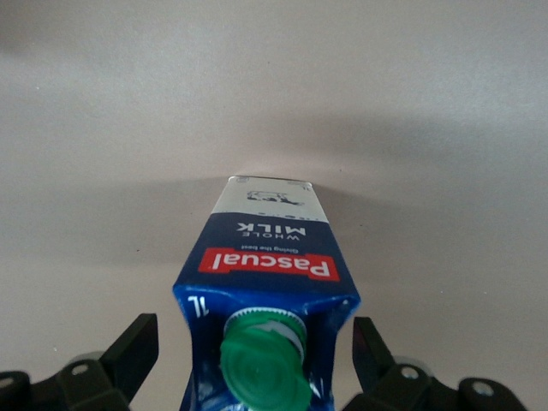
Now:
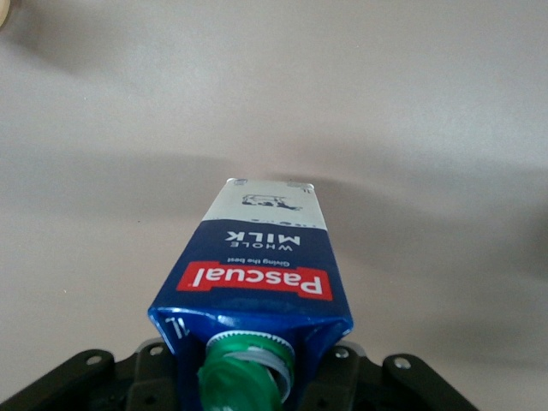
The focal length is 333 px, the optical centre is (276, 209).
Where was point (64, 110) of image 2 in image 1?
[12, 110]
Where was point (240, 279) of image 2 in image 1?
moved
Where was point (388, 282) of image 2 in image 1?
[480, 293]
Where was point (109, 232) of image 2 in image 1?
[100, 269]
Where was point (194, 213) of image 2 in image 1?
hidden
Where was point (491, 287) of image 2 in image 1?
out of view
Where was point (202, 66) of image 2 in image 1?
[199, 20]
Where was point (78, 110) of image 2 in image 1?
[32, 108]
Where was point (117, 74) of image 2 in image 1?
[79, 48]
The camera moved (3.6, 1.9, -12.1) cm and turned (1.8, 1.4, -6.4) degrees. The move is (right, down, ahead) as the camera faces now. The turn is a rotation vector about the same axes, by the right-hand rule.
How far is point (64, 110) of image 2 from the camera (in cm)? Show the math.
Match in image 1: (12, 110)
Lens distortion: small
Corrected for the turn = (12, 110) rotated by (-1.8, -1.4, 6.4) degrees = (14, 90)
Shift in x = 14 - 64 = -50 px
Pixels from centre = 14 - 276 = -262 px
Depth = (focal length · move right - pixels from centre · move ahead) / shift = (333 · 3.6 - (-262) · (-12.1)) / (-50) = (1198.8 - 3170.2) / (-50) = -1971.4 / (-50) = 39.4 cm
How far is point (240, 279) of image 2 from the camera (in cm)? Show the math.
Match in image 1: it moved, so can't triangulate
Depth ≈ 12.9 cm
